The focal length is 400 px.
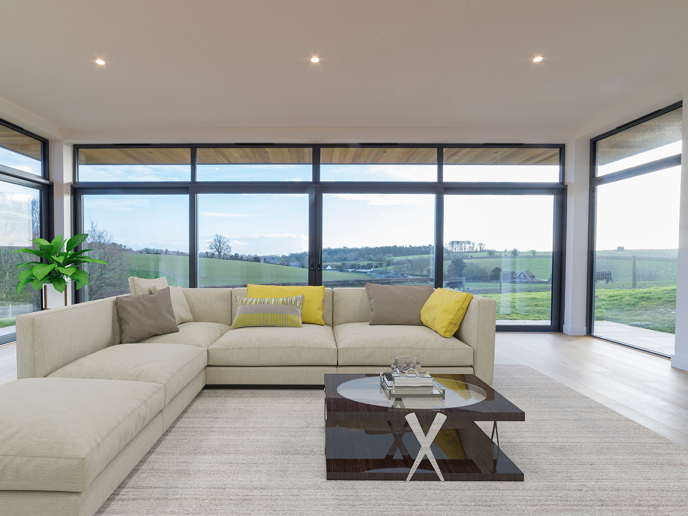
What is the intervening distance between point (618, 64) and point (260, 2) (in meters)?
3.24

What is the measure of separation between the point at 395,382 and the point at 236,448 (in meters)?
0.93

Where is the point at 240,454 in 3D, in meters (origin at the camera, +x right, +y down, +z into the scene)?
(-0.55, 1.02, 2.01)

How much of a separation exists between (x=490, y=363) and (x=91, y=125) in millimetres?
5627

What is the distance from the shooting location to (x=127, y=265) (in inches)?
220

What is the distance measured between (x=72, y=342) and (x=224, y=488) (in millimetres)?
1447

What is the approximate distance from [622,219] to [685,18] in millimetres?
2522

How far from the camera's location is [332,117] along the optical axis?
16.8ft

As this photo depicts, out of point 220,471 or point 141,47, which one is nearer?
point 220,471

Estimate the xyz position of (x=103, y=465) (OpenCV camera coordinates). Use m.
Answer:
(-0.91, 0.79, 1.41)

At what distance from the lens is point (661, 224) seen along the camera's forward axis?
4.56 meters

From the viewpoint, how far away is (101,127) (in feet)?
17.4

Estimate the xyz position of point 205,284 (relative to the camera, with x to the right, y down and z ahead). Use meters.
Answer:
(-2.05, 0.39, 5.68)

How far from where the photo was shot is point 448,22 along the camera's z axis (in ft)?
10.2

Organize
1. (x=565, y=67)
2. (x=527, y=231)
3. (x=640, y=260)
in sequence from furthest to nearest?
1. (x=527, y=231)
2. (x=640, y=260)
3. (x=565, y=67)

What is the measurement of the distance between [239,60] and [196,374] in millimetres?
2747

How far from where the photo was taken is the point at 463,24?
3138mm

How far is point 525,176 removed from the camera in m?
5.93

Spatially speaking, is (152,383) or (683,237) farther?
(683,237)

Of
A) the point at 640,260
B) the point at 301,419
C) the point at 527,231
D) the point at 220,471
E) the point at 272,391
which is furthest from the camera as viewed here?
the point at 527,231

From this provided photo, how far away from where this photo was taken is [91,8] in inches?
107

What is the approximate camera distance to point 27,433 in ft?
4.29

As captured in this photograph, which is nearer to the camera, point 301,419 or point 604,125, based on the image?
point 301,419
